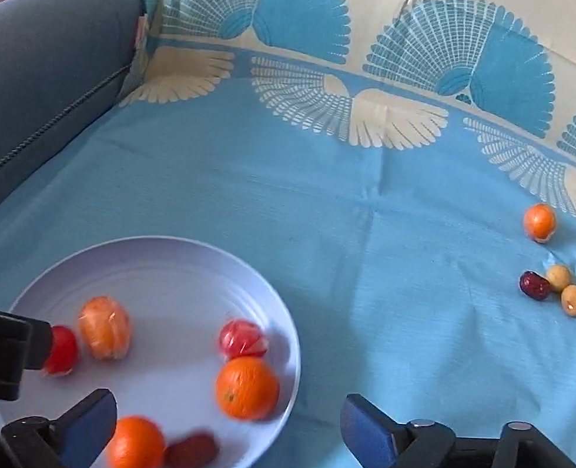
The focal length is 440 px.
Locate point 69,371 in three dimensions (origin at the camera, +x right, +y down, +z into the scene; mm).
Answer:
(-135, 83, 239)

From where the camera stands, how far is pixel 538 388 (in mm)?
285

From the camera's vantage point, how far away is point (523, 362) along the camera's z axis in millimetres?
302

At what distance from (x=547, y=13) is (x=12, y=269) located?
2.236 feet

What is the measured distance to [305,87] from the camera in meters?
0.569

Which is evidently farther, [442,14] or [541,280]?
[442,14]

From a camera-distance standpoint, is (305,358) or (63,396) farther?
(305,358)

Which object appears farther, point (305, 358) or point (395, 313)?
point (395, 313)

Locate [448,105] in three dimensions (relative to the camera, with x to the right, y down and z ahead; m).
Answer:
(0.223, -0.181, 0.566)

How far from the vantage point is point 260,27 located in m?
0.562

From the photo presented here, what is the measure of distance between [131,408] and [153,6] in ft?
1.784

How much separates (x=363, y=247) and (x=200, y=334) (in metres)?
0.164

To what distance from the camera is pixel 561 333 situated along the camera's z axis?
328mm

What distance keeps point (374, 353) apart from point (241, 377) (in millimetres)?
106

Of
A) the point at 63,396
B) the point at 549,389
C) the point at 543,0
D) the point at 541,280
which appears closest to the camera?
the point at 63,396

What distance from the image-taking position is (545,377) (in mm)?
293

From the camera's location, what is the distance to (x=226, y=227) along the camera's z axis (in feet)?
1.234

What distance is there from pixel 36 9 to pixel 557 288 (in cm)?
62.2

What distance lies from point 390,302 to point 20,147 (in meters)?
0.379

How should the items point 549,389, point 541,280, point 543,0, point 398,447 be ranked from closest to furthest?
point 398,447 < point 549,389 < point 541,280 < point 543,0

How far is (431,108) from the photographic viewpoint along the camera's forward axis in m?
0.563

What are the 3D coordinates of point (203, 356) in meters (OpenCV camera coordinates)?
(-0.054, 0.079, 0.272)

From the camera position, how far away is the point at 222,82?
0.578m
